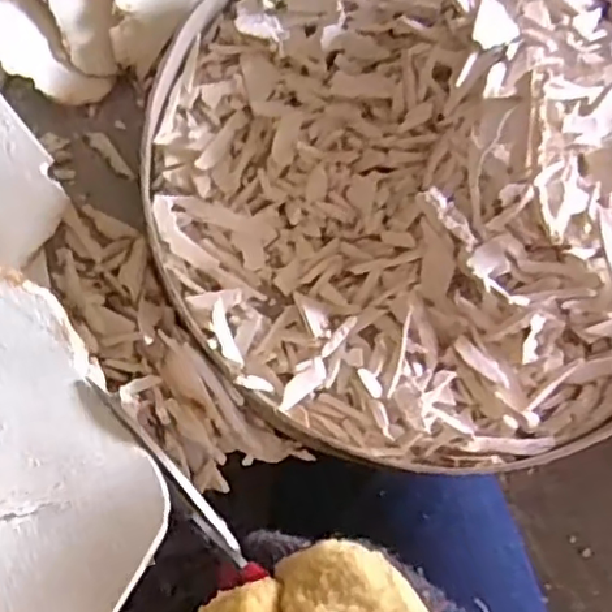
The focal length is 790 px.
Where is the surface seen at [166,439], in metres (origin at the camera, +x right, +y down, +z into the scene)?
(-0.071, 0.068, 0.388)

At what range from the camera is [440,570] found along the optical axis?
449 mm

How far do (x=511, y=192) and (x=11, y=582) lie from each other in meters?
0.28

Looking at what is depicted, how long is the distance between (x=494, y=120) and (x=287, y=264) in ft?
0.40

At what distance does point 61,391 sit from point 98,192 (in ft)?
0.54

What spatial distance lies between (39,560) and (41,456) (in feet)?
0.13

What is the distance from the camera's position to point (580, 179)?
40.2 cm

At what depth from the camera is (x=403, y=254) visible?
1.326 ft

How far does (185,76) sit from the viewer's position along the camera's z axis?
0.43 metres

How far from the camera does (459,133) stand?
38.4 centimetres

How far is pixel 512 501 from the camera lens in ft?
3.00

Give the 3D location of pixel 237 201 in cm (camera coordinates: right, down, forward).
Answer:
(-3.7, -5.4, 41.4)

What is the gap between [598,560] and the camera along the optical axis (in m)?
0.91

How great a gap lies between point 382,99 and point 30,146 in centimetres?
18.0

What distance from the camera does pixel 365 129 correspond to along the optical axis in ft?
1.33

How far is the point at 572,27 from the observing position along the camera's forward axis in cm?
42.5

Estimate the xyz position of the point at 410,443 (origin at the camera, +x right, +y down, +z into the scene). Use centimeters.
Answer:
(5.0, 6.8, 38.8)
